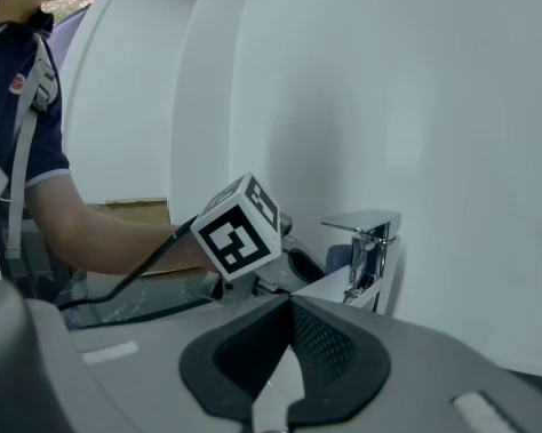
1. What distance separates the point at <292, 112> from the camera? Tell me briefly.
Depth: 32.7 cm.
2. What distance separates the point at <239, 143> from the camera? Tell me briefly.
Depth: 53.0 cm.
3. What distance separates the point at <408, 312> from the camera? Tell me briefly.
Depth: 17.6 cm.
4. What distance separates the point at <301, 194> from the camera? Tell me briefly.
Depth: 33.1 cm.
